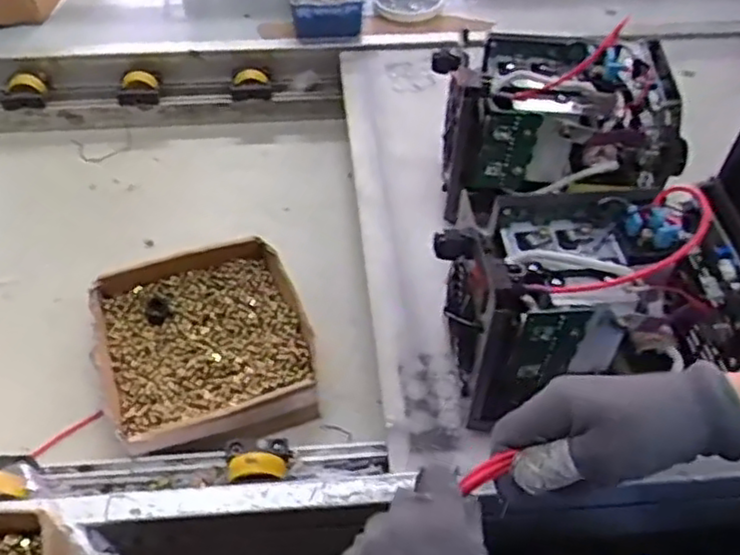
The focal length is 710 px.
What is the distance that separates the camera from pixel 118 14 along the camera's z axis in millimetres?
1020

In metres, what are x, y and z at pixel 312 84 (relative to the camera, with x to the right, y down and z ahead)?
(-0.078, -0.259, 0.950)

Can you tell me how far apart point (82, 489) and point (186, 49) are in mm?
609

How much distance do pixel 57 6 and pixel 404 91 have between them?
52.0 centimetres

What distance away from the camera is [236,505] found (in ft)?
1.755

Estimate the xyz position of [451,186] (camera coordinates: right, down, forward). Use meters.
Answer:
(0.081, -0.090, 0.707)

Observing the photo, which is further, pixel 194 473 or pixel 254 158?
pixel 254 158

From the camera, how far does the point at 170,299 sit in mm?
740

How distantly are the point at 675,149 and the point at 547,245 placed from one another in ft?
0.711

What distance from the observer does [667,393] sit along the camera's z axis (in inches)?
16.17

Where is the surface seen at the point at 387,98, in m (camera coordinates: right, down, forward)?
(0.022, -0.224, 0.887)

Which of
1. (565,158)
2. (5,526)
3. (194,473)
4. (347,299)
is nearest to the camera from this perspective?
(5,526)

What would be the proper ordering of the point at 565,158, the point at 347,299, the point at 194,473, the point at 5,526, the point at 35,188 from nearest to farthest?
1. the point at 5,526
2. the point at 194,473
3. the point at 565,158
4. the point at 347,299
5. the point at 35,188

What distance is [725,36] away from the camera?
3.001ft

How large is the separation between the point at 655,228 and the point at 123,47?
2.417ft

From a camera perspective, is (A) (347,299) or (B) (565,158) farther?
(A) (347,299)

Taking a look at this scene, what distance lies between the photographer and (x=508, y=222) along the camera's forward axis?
21.40 inches

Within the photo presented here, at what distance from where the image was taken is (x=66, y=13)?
3.267 ft

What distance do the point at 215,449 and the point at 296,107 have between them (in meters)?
0.507

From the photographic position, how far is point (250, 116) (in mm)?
952

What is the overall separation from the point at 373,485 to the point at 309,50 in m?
0.618

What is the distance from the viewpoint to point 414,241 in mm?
737
